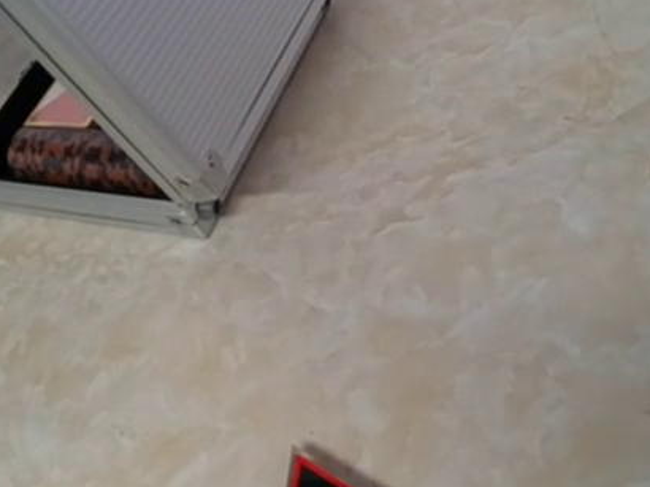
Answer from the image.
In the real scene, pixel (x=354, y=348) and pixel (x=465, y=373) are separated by 56 mm, point to point.
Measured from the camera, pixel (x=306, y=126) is 487 mm away.
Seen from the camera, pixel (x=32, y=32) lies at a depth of 341 mm.
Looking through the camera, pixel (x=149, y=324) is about 435 mm away.
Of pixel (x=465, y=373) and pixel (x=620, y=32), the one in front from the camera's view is pixel (x=465, y=373).
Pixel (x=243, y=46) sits 431 mm from the camera.
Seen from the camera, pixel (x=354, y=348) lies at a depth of 384 mm.
